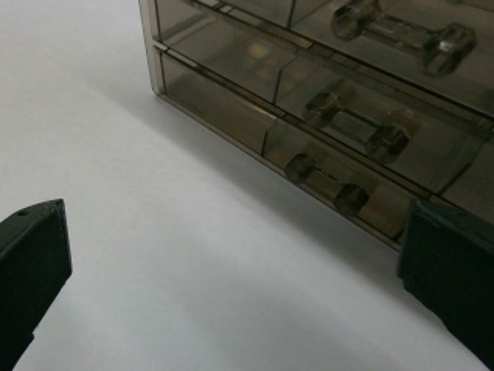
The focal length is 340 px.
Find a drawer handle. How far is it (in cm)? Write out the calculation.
Pixel: (440, 47)
Opposite edges: (333, 17), (465, 56)
Size in the image = √((465 - 333)² + (56 - 17)²) = 138 px
Physical size ≈ 3.4 cm
Depth = focal length · physical size / size in the image = 340 · 3.4 / 138 = 8.4 cm
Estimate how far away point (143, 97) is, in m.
0.208
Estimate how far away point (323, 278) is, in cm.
13.9
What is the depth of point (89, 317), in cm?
13.2
